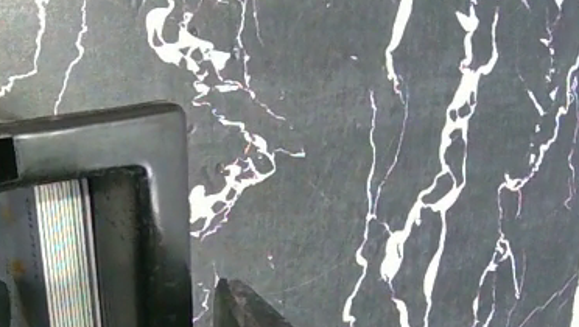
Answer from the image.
Say whether the spot at pixel (217,203) sits closer to the lens than the spot at pixel (52,234) does. No
nearer the camera? the spot at pixel (129,162) or the spot at pixel (210,172) The spot at pixel (129,162)
camera to the spot at pixel (179,179) distance pls
Report lengths in m. 0.116m
Any idea how far the spot at pixel (52,234) is from the spot at pixel (276,50) in m? 0.120m
Can you tell how far the spot at pixel (276,50) is from the camera in m? 0.226m
Tell me the distance from the camera to the spot at pixel (249,106). Report lengths in m. 0.223m
What's the distance between the spot at pixel (217,203) and the spot at pixel (179,179) in m? 0.107m
